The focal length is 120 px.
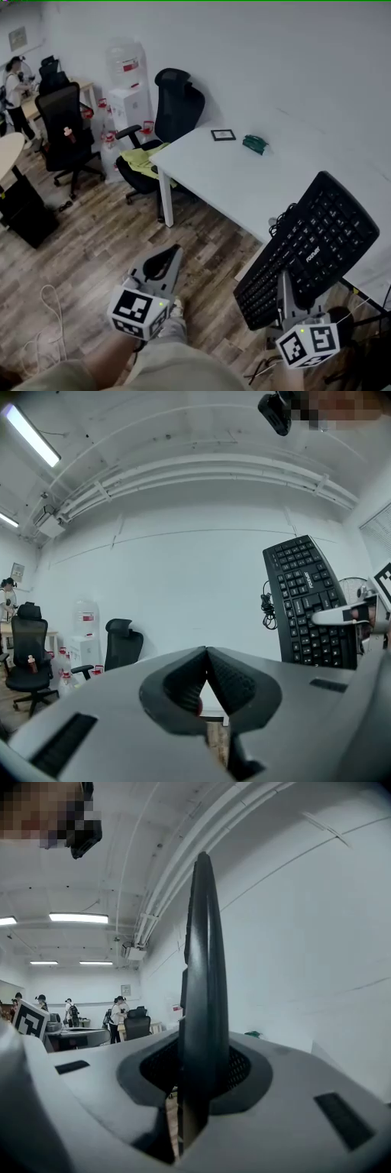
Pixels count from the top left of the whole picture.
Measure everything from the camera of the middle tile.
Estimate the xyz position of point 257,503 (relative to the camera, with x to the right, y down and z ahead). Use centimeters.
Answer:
(79.2, -109.7, 122.1)

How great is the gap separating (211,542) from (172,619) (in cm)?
90.4

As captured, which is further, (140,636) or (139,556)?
(139,556)

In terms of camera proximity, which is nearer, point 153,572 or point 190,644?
point 190,644

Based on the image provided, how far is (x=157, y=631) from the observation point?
1.123 m

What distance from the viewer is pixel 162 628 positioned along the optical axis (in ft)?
3.666

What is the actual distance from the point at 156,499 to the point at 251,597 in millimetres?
1911

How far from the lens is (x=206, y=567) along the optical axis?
1163 millimetres

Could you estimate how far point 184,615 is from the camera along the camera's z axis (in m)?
1.108

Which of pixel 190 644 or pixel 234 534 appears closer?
pixel 190 644

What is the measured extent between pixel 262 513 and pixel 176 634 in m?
1.720

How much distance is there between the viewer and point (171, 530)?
133.6 centimetres

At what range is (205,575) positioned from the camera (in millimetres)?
1148

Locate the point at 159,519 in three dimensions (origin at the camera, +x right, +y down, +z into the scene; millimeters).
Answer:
(-482, -882, 1413)

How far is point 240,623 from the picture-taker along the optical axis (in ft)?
3.261

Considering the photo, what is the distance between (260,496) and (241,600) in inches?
58.16

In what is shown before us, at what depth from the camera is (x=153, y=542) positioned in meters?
1.348
